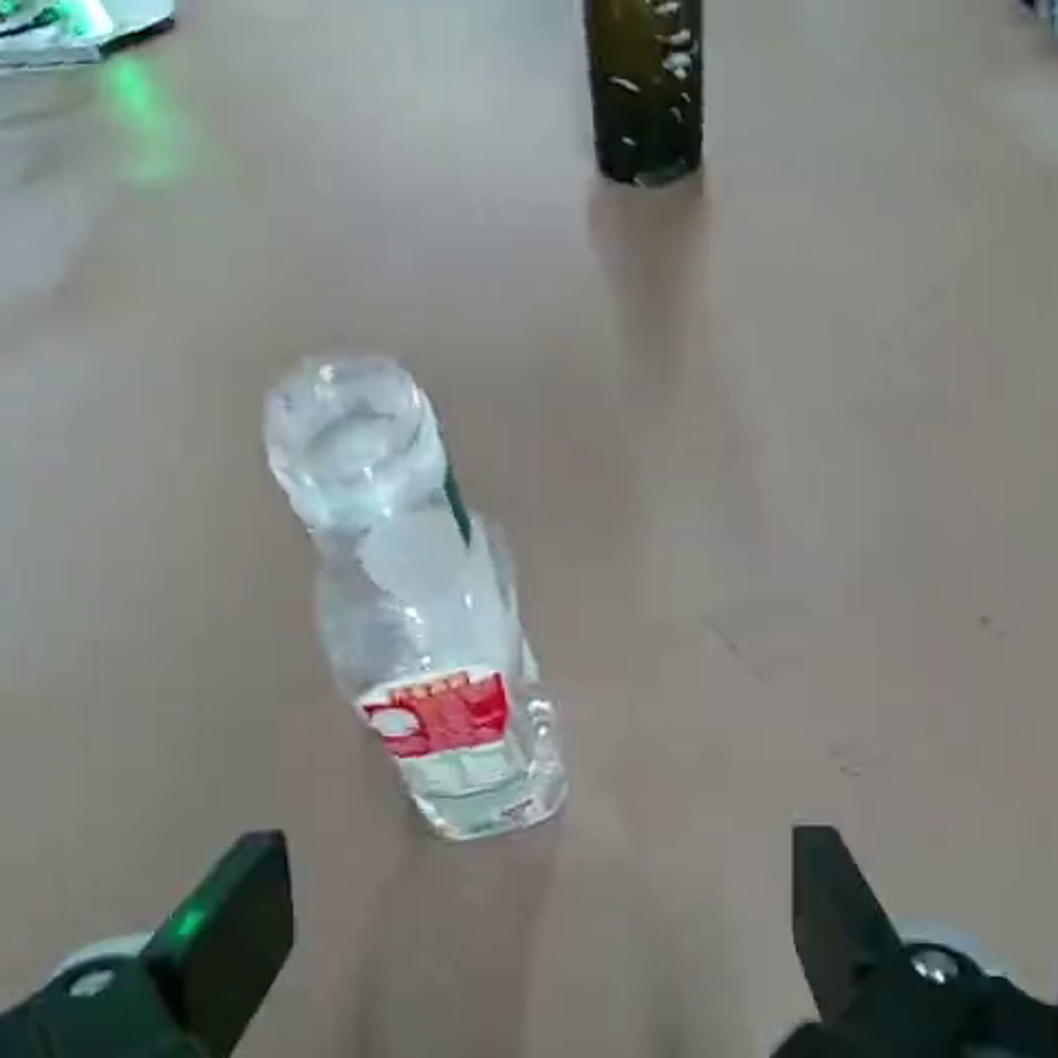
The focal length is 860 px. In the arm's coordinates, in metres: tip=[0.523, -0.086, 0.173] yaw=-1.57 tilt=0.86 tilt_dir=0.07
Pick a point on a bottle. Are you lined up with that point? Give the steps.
Bottle: pixel (428, 651)
Spot straight below the gripper: (613, 1042)
Offset right in the image ≈ -0.041 m
Offset up in the image ≈ 0.072 m
Image right, in the arm's axes = (cos(yaw), sin(yaw)) = (cos(-1.57), sin(-1.57)) = (0.001, -1.000)
Image up, in the arm's axes = (-sin(yaw), cos(yaw)) = (1.000, 0.001)
Move = offset right × image right + offset up × image up = -0.041 × (0.001, -1.000) + 0.072 × (1.000, 0.001) = (0.072, 0.041) m
Goal = tip + move = (0.523, -0.086) + (0.072, 0.041) = (0.595, -0.045) m
Length of the move = √(0.072² + 0.041²) = 0.083 m
Lined up (within 0.02 m)? 0.083 ≥ 0.02, so no
